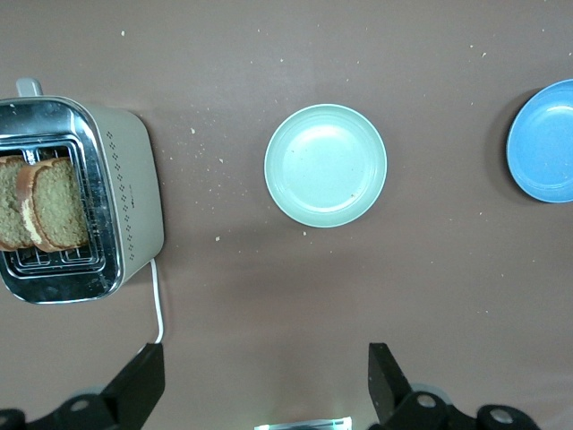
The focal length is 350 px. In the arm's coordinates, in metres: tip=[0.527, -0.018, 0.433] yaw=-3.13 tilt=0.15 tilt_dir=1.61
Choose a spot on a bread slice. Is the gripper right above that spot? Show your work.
Bread slice: at (47, 184)
Going straight down, the gripper lands at: (281, 194)
Gap right in the picture ≈ -0.254 m
Gap up in the picture ≈ 0.052 m
Picture right, in the arm's axes = (cos(yaw), sin(yaw)) = (cos(-3.13), sin(-3.13)) = (-1.000, -0.012)
Picture up, in the arm's axes = (-sin(yaw), cos(yaw)) = (0.012, -1.000)
Move = gap right × picture right + gap up × picture up = -0.254 × (-1.000, -0.012) + 0.052 × (0.012, -1.000) = (0.255, -0.049) m
Target = tip + move = (0.527, -0.018) + (0.255, -0.049) = (0.782, -0.067) m
Length of the move = √(0.255² + (-0.049)²) = 0.260 m
Lined up (within 0.02 m)? 0.260 ≥ 0.02, so no
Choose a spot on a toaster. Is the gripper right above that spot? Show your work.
Toaster: at (104, 141)
Going straight down, the gripper lands at: (281, 194)
Gap right in the picture ≈ -0.206 m
Gap up in the picture ≈ 0.095 m
Picture right, in the arm's axes = (cos(yaw), sin(yaw)) = (cos(-3.13), sin(-3.13)) = (-1.000, -0.012)
Picture up, in the arm's axes = (-sin(yaw), cos(yaw)) = (0.012, -1.000)
Move = gap right × picture right + gap up × picture up = -0.206 × (-1.000, -0.012) + 0.095 × (0.012, -1.000) = (0.207, -0.093) m
Target = tip + move = (0.527, -0.018) + (0.207, -0.093) = (0.734, -0.111) m
Length of the move = √(0.207² + (-0.093)²) = 0.227 m
Lined up (within 0.02 m)? 0.227 ≥ 0.02, so no
